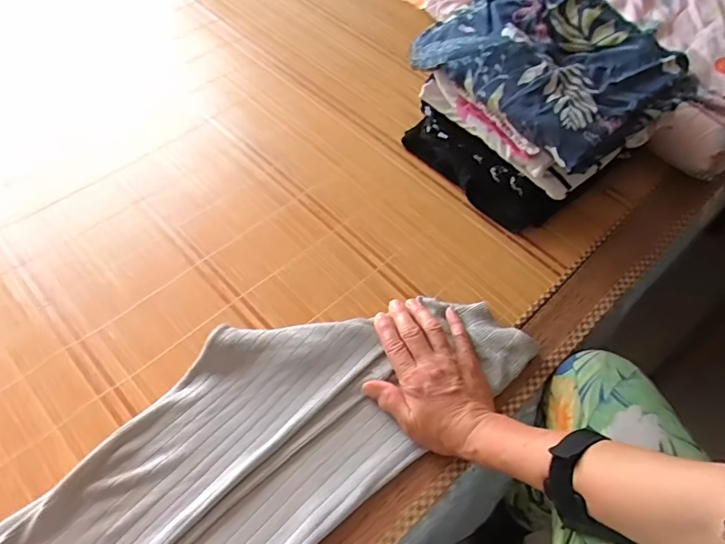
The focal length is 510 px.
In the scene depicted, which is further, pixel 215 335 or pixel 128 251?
pixel 128 251

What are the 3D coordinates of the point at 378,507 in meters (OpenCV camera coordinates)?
(0.015, 0.216, 0.466)

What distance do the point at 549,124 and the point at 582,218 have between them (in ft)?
0.60

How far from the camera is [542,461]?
0.39m

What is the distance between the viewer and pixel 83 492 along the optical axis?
458mm

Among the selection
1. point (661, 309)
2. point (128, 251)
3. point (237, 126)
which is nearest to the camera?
point (128, 251)

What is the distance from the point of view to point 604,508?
1.145ft

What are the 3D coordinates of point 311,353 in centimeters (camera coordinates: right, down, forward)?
(-5.2, 8.4, 52.9)

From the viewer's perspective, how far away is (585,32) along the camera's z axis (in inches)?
23.09

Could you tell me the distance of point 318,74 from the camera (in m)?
0.81

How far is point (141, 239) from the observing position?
2.091 feet

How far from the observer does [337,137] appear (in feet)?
2.38

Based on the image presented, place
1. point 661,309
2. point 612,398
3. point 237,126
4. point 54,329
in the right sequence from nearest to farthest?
point 612,398, point 54,329, point 237,126, point 661,309

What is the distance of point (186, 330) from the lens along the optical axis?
0.57m

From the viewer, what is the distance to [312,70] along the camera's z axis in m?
0.82

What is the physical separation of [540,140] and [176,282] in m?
0.43

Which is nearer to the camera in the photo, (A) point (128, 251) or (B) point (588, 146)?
(B) point (588, 146)

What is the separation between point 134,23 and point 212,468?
0.80 meters

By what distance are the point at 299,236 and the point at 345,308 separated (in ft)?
0.38

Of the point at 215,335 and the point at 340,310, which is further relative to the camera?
the point at 340,310

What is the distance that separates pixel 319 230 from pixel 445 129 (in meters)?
0.21

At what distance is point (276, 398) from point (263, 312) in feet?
0.35

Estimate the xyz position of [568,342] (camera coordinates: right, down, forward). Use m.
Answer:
(0.231, 0.079, 0.559)
